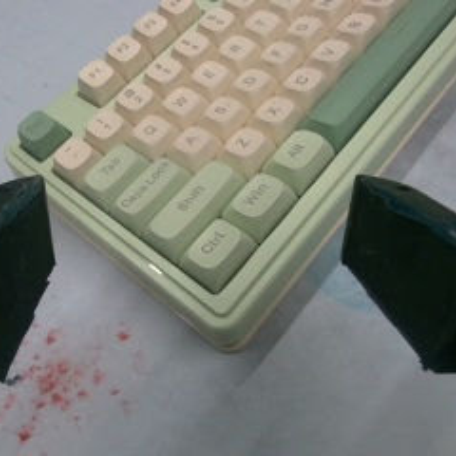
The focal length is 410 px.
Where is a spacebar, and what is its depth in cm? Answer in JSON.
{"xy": [337, 116], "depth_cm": 15.2}
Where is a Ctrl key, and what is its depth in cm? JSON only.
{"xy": [219, 251], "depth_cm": 13.6}
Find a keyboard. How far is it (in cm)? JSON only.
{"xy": [253, 99], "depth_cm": 16.8}
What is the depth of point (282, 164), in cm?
14.6
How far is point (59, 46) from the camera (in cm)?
29.0
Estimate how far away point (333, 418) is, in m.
0.127
